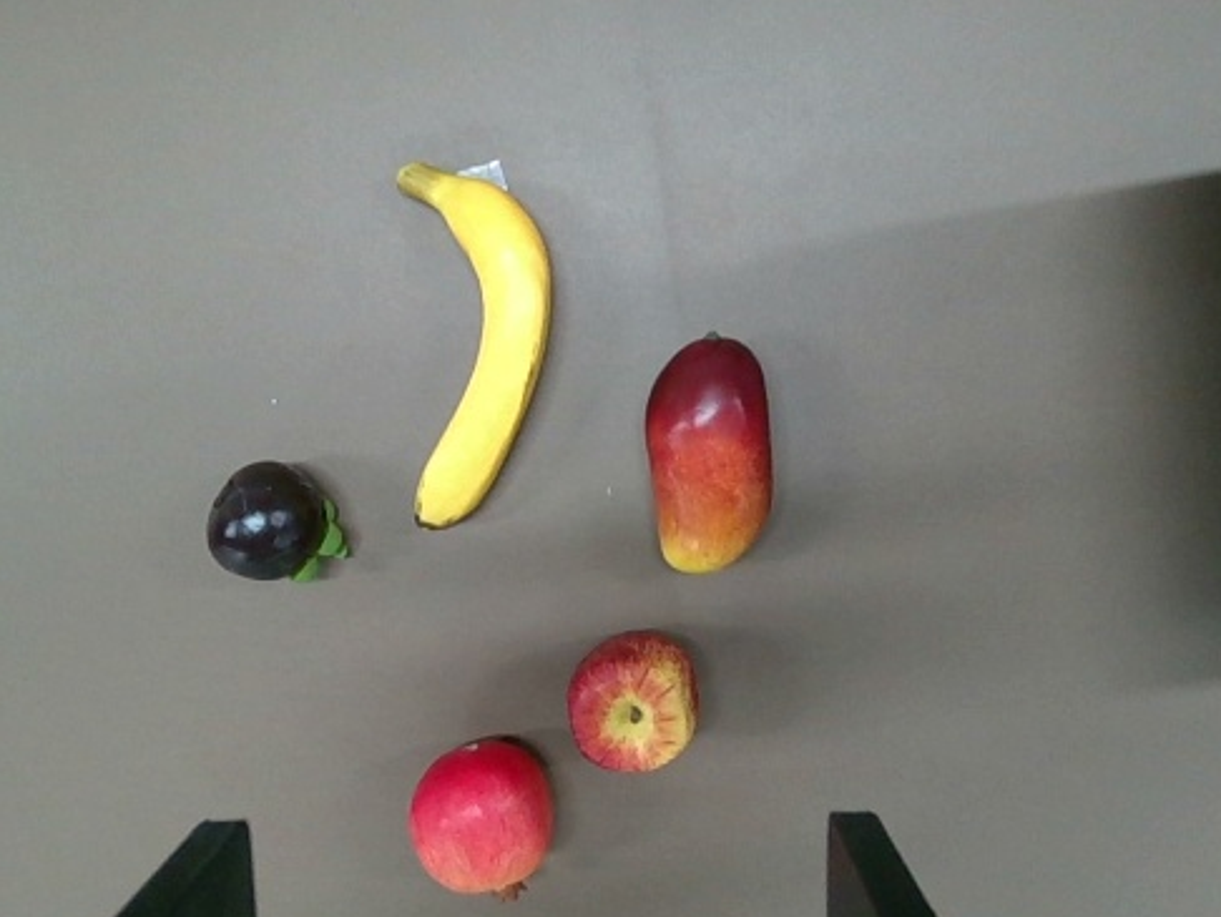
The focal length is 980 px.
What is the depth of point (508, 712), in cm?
56.1
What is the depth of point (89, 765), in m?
0.580
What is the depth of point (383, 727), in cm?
56.7
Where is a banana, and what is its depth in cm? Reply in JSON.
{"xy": [486, 219], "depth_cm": 48.9}
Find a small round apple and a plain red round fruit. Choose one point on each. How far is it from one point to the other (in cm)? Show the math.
Small round apple: pixel (631, 692), depth ≈ 49.3 cm
Plain red round fruit: pixel (481, 805), depth ≈ 50.5 cm
Offset across the image ≈ 9.9 cm
Depth offset = 50.5 - 49.3 = 1.2 cm
Total distance = √(offset across the image² + depth offset²) = √(9.9² + 1.2²) = 10.0 cm
